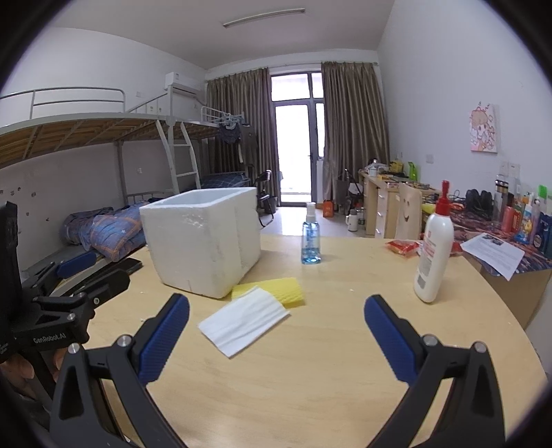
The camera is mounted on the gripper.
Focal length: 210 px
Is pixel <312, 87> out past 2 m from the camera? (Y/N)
Y
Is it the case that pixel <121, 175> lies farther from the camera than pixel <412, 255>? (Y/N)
Y
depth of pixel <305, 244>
0.44 m
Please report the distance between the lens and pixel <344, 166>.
3.34 m
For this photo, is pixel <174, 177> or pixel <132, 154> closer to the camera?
Pixel <174, 177>
